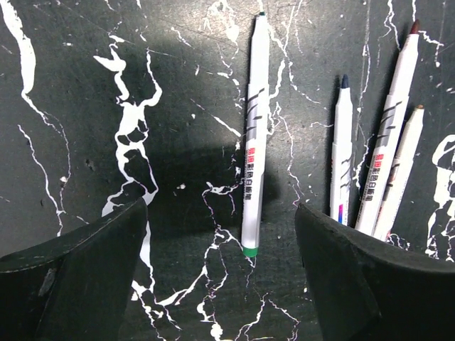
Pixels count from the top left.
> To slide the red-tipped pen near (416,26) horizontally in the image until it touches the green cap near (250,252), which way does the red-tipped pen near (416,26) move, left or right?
Left
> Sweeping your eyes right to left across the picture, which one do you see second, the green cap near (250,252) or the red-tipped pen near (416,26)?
The green cap
